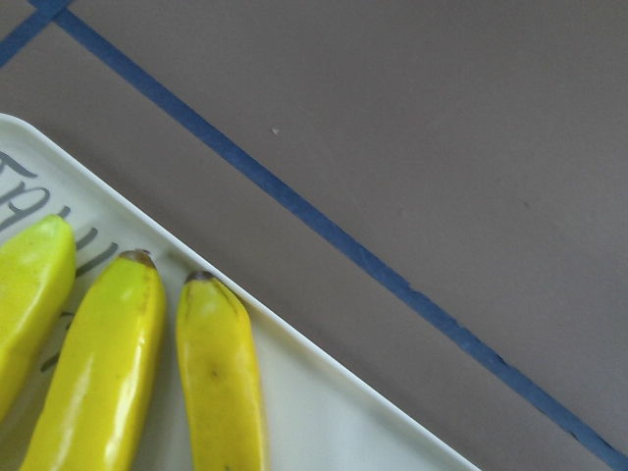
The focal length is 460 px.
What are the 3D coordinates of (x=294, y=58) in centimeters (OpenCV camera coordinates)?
(-1.0, -9.6, 24.4)

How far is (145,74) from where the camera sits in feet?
0.760

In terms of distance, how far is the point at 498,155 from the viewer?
0.253m

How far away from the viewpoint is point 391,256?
0.237 meters

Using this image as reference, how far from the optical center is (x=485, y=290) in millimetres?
242

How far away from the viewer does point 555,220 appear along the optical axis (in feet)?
0.830

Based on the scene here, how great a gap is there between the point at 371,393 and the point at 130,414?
0.108 meters

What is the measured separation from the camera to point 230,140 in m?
0.233

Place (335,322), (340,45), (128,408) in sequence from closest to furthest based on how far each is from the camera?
(128,408), (335,322), (340,45)

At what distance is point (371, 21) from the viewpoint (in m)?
0.253

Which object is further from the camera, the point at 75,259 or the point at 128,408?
the point at 75,259

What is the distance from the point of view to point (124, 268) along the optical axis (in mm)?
191

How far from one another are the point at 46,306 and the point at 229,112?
0.124 metres

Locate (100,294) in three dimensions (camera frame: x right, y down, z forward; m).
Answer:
(-0.087, 0.023, 0.185)

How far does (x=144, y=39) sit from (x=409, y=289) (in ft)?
0.615

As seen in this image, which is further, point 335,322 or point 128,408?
point 335,322

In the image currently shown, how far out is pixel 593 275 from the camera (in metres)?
0.252

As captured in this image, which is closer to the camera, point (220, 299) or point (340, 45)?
point (220, 299)

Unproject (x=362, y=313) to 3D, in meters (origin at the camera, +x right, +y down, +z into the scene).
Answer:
(0.024, 0.038, 0.231)

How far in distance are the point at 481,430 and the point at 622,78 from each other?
222mm

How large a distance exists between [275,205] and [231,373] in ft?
0.283

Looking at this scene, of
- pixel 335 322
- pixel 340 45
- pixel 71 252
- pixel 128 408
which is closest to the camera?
pixel 128 408

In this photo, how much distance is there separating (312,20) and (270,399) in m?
0.199
